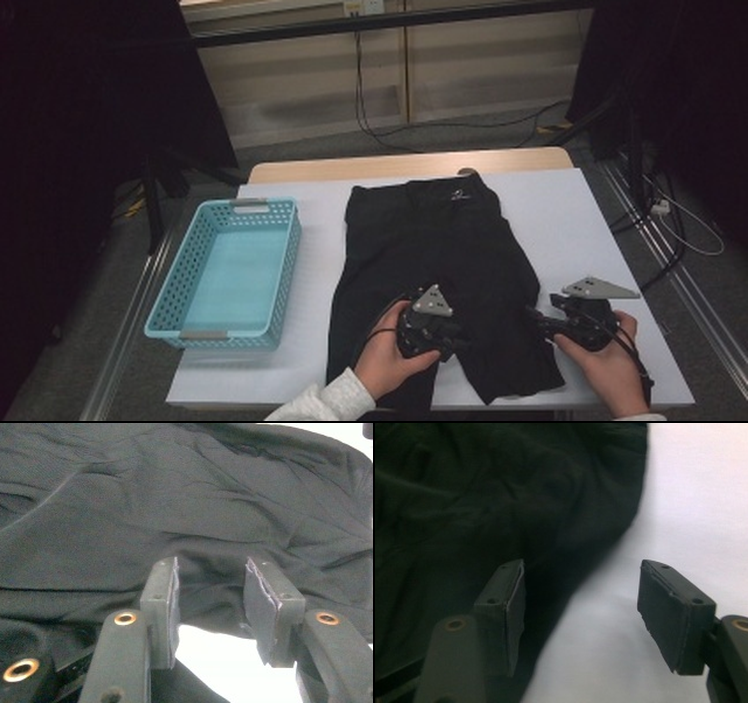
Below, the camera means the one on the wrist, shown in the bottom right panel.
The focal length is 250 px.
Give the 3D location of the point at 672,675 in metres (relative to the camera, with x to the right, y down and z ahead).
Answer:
(0.045, 0.046, 0.103)

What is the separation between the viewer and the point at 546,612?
0.101 meters

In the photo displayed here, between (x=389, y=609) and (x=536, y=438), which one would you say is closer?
(x=389, y=609)

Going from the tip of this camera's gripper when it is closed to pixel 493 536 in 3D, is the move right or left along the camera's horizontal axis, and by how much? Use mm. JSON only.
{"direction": "left", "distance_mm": 44}

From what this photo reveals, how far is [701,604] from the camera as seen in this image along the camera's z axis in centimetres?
6.5

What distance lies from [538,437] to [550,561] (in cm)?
11.5

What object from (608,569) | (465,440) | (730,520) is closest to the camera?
(608,569)

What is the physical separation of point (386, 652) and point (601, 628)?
9.1 centimetres

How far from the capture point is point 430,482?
0.165 metres

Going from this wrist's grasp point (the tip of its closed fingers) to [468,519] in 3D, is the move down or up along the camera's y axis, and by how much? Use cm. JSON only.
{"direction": "up", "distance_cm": 3.1}

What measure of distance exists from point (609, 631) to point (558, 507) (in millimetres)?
69

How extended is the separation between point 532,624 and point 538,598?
0.011 metres

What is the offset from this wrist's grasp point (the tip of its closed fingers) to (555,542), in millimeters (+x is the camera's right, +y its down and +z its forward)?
(-11, -16, 9)

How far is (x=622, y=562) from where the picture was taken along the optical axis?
114 mm

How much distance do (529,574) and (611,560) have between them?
3.7 cm

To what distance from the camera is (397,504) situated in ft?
0.494

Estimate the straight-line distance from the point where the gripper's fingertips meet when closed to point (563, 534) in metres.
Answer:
0.024

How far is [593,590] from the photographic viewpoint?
4.10 inches

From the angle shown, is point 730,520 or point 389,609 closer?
point 389,609

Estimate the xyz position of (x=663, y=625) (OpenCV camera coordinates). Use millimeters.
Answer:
(30, 19, 75)

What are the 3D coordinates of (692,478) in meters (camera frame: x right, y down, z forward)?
(0.084, -0.054, 0.162)

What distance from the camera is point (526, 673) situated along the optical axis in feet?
0.301

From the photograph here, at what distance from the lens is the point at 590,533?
12.3 cm

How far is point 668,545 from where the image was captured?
137 millimetres

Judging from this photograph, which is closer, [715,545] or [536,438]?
[715,545]

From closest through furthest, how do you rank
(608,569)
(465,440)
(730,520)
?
(608,569) < (730,520) < (465,440)

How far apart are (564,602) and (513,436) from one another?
134 mm
